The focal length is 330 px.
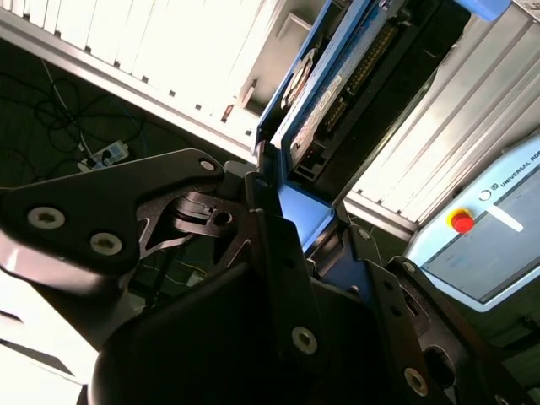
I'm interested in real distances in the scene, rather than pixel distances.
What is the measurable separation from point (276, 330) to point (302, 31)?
1.353ft

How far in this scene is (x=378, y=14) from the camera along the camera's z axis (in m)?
0.12

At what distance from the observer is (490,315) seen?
6.003 feet

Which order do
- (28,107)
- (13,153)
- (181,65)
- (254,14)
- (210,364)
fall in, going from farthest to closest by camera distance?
1. (13,153)
2. (28,107)
3. (181,65)
4. (254,14)
5. (210,364)

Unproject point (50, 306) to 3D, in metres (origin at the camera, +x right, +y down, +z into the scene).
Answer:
(-0.042, 0.020, 0.064)

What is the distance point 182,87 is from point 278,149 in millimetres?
350

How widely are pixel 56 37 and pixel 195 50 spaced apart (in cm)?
18.0

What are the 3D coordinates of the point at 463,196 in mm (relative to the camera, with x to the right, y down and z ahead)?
(289, -7, 492)

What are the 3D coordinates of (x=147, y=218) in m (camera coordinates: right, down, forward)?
(-0.033, 0.005, 0.092)

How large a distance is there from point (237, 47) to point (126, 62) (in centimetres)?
15.0

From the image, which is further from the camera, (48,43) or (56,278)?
(48,43)

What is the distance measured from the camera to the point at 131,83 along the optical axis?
17.98 inches

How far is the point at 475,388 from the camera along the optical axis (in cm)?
8.6

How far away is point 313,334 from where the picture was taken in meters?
0.07

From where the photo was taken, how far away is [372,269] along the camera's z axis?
0.335ft

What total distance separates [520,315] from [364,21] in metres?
2.28

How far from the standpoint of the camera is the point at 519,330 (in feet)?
6.14

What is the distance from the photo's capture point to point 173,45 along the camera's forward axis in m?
0.43

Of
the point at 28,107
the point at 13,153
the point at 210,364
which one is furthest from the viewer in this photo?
the point at 13,153

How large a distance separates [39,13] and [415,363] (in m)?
0.54

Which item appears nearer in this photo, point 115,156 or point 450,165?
point 450,165

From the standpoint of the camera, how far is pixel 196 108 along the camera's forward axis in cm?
47.4

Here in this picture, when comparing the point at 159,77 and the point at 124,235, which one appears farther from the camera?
the point at 159,77
